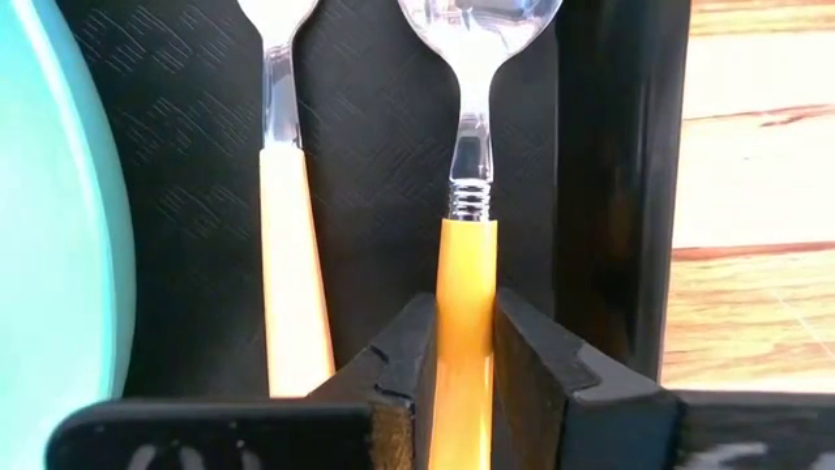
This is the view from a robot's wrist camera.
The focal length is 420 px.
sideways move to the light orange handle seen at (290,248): Left 4.4 cm.
